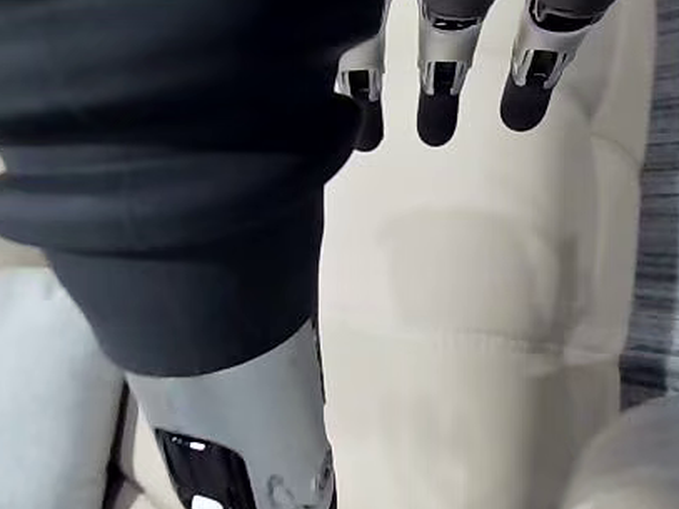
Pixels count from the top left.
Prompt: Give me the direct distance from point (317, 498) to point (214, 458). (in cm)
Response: 2.1 centimetres

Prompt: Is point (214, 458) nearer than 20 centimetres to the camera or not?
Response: yes

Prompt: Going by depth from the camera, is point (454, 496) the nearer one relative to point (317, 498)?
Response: no

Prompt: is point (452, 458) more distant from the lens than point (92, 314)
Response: yes

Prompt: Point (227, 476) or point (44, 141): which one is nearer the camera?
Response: point (44, 141)

